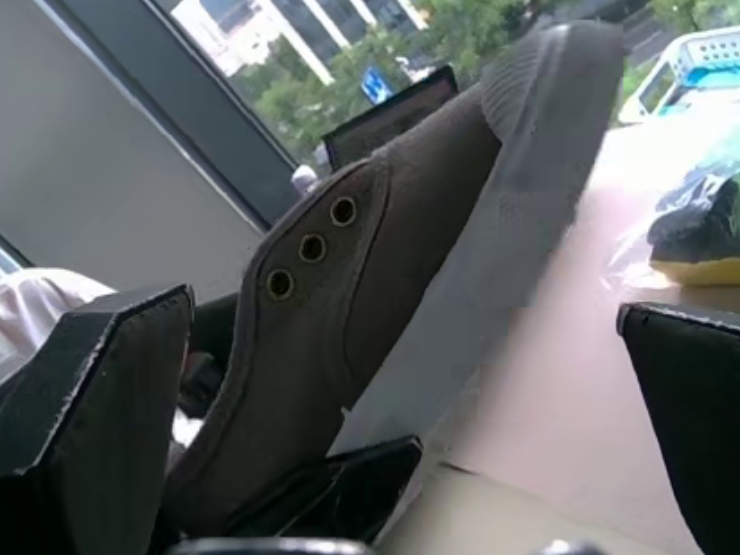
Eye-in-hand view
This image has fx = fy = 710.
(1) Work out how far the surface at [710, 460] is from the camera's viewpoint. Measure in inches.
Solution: Approximately 3.2 in.
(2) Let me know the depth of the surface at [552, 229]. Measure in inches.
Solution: Somewhere near 6.1 in.
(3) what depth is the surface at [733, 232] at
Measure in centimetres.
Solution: Its depth is about 42.1 cm.
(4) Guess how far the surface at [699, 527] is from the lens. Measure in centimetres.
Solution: About 8.6 cm.
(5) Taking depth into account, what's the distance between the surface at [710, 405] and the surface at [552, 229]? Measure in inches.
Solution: 3.0 in or so.
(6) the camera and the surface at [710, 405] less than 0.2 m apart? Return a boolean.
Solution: True
